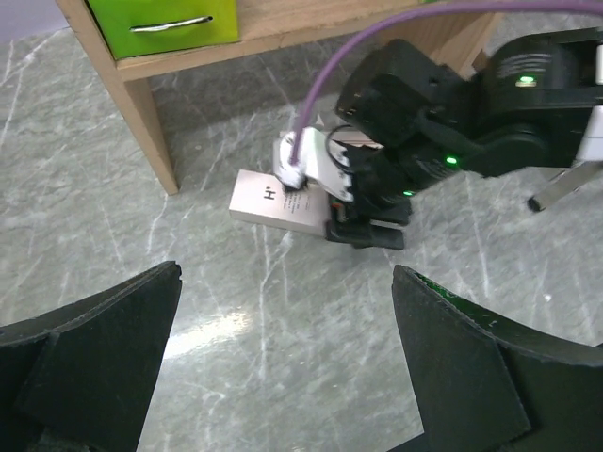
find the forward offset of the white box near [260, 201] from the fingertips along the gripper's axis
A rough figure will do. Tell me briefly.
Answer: Close to 9 inches.
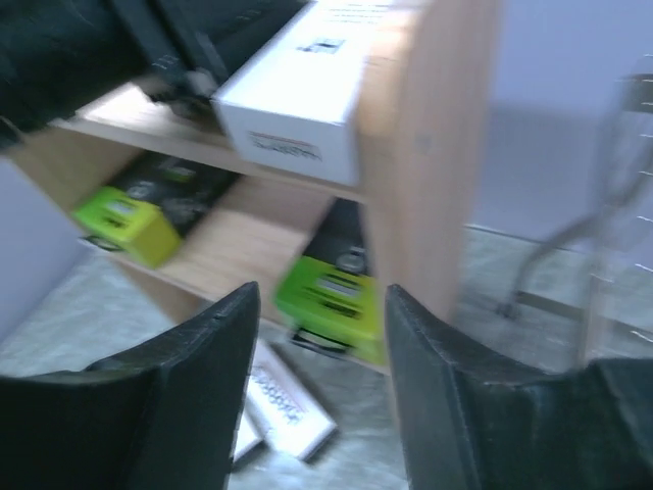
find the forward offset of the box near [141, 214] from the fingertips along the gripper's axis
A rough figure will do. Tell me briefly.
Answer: Close to 8 inches.
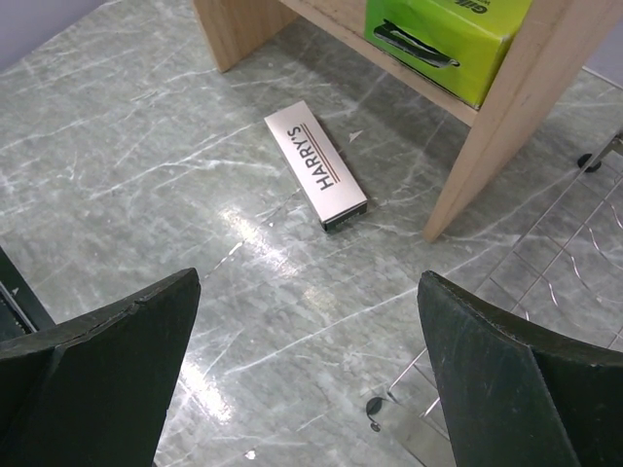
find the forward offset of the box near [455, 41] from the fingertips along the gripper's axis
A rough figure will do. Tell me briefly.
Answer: Close to 6 inches.
